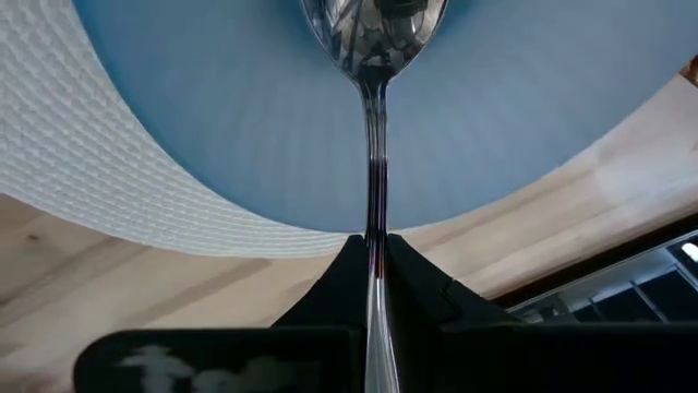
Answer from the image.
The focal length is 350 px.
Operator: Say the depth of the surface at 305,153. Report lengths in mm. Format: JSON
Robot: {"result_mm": 134}
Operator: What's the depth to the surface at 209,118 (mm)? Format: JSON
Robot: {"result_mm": 104}
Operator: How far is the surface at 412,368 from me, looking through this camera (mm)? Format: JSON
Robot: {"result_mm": 74}
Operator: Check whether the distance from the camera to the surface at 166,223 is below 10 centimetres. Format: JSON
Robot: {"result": false}
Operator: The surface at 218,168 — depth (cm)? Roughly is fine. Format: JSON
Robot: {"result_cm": 11}
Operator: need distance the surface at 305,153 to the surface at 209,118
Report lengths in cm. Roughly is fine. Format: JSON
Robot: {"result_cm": 4}
